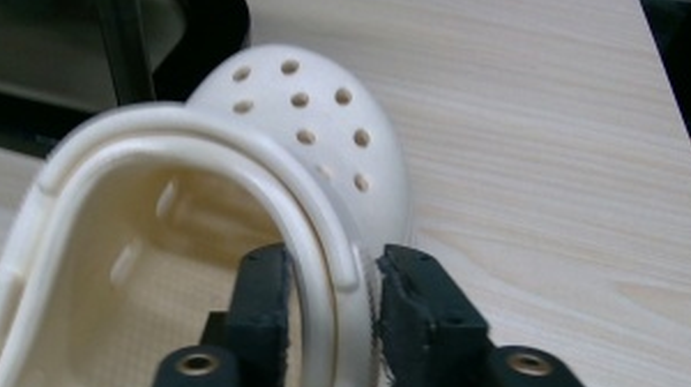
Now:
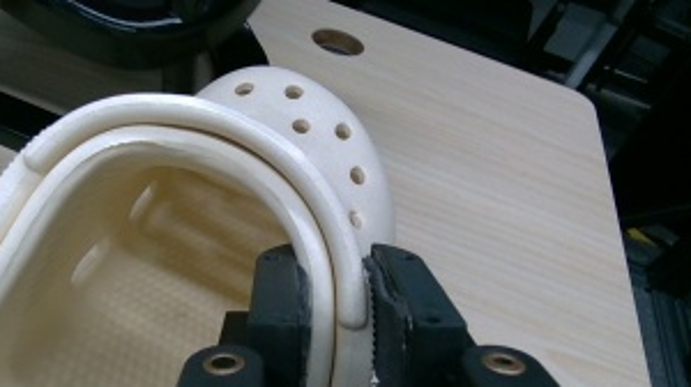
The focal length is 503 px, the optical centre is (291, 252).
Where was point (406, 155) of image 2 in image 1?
[417, 80]
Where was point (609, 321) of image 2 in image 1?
[686, 238]
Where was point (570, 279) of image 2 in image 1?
[631, 195]
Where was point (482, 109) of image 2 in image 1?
[501, 16]
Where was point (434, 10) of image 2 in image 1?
out of view
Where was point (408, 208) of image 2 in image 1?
[426, 140]
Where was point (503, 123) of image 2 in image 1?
[528, 28]
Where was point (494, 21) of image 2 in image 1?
out of view
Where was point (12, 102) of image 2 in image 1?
out of view
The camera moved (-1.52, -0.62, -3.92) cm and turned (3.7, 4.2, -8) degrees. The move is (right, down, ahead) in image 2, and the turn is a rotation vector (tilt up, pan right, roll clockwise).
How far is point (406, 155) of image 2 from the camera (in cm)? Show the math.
In image 1: (417, 80)
Lens distortion: small
With the camera's turn undone = (417, 80) rotated by (-3.7, -4.2, 8) degrees = (396, 134)
Parallax in y = 134 - 155 = -21 px
Pixels from centre = 134 - 252 = -118 px
Depth = (focal length · move down - pixels from centre · move ahead) / parallax = (503 · (-0.62) - (-118) · (-3.92)) / (-21) = (-311.86 - 462.56) / (-21) = -774.42 / (-21) = 36.9 cm
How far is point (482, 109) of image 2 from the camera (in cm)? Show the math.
In image 1: (501, 16)
Lens distortion: small
With the camera's turn undone = (501, 16) rotated by (-3.7, -4.2, 8) degrees = (481, 87)
Parallax in y = 87 - 109 = -22 px
Pixels from centre = 87 - 252 = -165 px
Depth = (focal length · move down - pixels from centre · move ahead) / parallax = (503 · (-0.62) - (-165) · (-3.92)) / (-22) = (-311.86 - 646.8) / (-22) = -958.66 / (-22) = 43.6 cm
